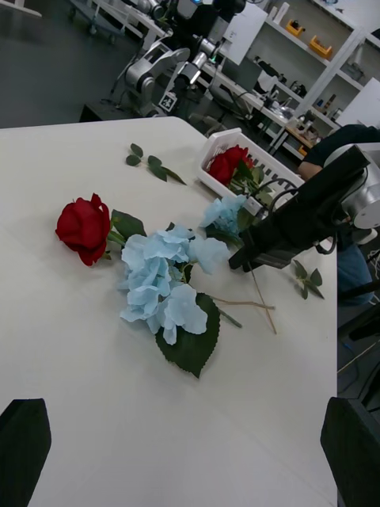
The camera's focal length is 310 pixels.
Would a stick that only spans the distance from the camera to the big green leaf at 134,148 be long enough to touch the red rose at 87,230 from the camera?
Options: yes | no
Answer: yes
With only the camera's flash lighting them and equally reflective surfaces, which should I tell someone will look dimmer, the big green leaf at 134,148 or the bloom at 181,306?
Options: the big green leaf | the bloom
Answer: the big green leaf
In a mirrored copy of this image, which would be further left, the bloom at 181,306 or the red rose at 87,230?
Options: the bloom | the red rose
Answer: the bloom
